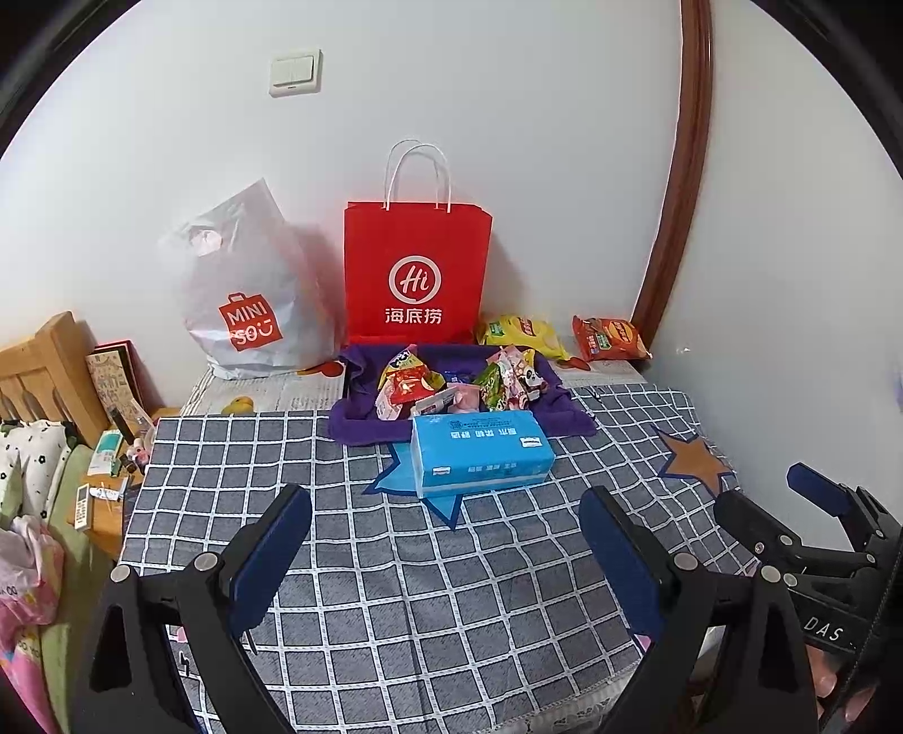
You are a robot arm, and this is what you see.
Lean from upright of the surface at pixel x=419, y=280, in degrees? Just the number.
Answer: 1
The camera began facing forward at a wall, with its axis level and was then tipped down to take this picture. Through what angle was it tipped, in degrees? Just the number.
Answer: 32
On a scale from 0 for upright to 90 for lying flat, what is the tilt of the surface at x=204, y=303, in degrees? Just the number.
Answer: 16
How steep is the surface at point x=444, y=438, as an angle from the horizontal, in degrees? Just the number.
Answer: 5
